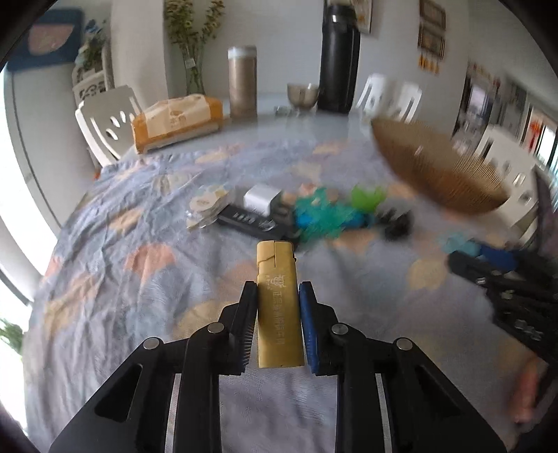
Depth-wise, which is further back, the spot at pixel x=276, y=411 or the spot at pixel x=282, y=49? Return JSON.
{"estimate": "spot at pixel x=282, y=49"}
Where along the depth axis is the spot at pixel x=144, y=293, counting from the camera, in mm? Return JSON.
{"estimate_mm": 146}
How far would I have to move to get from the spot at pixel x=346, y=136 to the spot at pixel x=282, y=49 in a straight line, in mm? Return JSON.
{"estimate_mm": 722}
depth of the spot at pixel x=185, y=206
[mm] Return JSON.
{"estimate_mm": 226}
